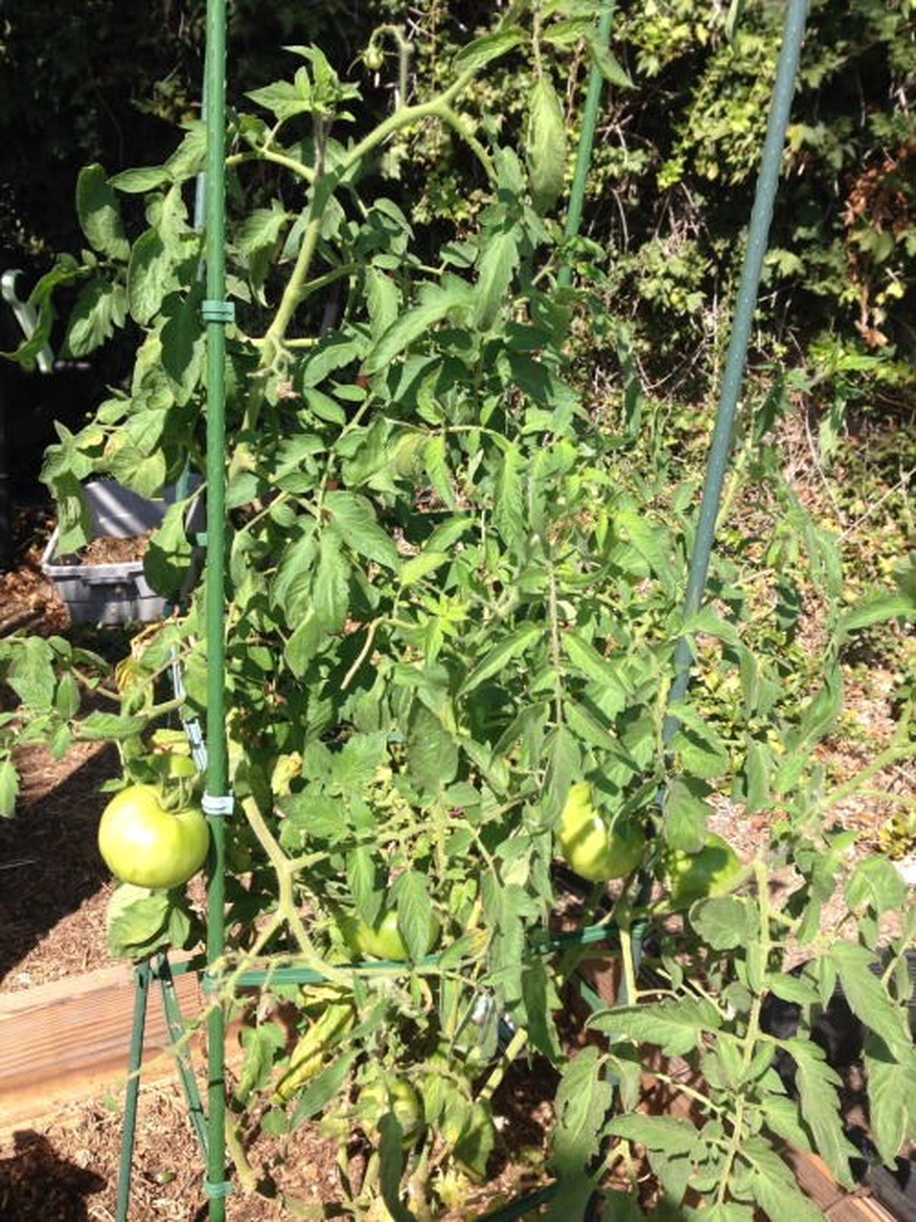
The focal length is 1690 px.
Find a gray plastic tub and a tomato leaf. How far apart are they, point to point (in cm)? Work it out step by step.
Gray plastic tub: at (110, 579), depth ≈ 310.4 cm
Tomato leaf: at (413, 913), depth ≈ 118.0 cm
Offset in the image plane ≈ 66.5 cm
Depth offset = 310.4 - 118.0 = 192.4 cm
Total distance = √(offset in the image plane² + depth offset²) = √(66.5² + 192.4²) = 203.6 cm
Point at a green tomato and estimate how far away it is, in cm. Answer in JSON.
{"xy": [151, 840], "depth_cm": 117.5}
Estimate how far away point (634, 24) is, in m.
3.321
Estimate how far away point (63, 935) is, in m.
2.144
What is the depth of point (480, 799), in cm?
120.2
